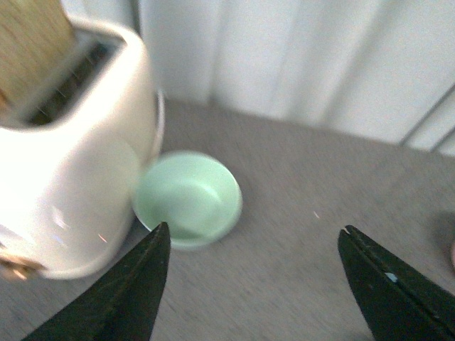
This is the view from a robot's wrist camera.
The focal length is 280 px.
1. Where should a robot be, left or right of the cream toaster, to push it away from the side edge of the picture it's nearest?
left
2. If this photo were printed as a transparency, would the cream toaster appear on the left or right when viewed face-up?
left
